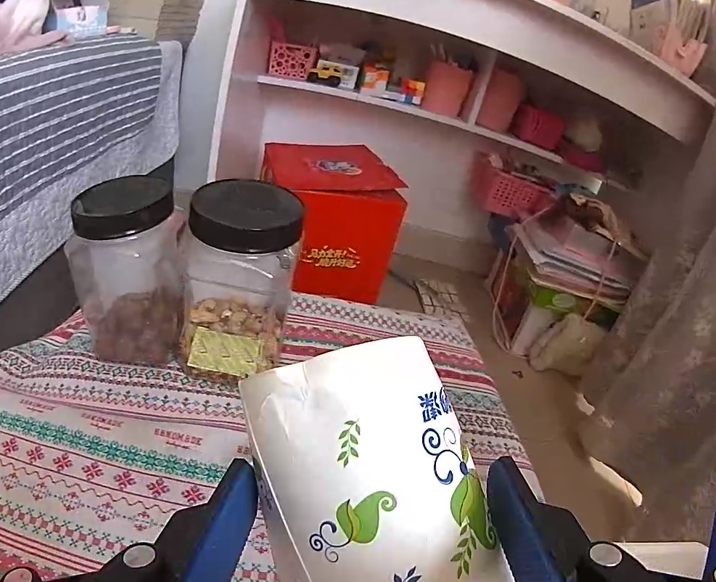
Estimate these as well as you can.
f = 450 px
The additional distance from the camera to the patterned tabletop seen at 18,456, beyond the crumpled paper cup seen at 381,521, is 17.5 centimetres.
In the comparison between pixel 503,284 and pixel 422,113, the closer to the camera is pixel 422,113.
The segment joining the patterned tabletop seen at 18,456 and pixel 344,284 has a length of 72.7 centimetres.
